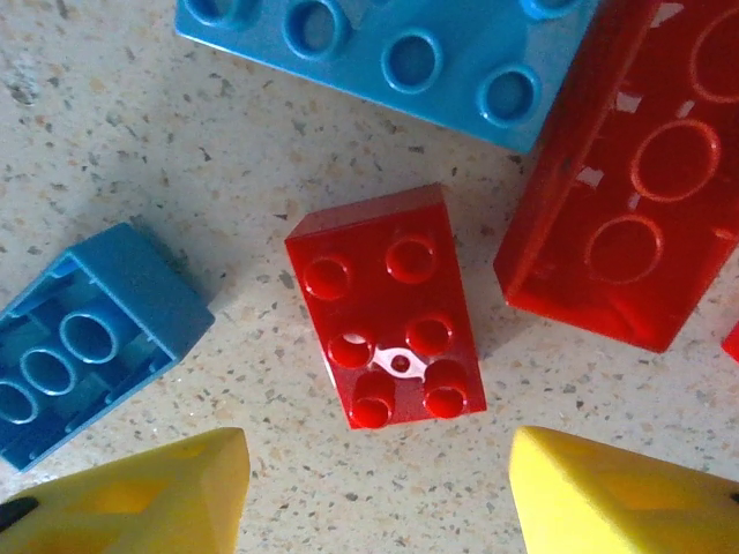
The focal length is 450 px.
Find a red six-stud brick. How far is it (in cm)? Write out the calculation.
Location: (388, 305)
Opposite edges: (360, 202), (412, 422)
Apparent size = sqrt((412 - 360)^2 + (422 - 202)^2) = 226 px
Real size: about 4.9 cm
Distance from the camera = focal length * real size / apparent size = 450 * 4.9 / 226 = 9.8 cm
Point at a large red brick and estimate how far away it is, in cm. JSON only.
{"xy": [631, 208], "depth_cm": 7.5}
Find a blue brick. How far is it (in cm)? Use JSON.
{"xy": [86, 339], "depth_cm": 10.0}
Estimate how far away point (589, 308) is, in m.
0.082
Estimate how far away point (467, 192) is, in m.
0.099
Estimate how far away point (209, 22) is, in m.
0.069
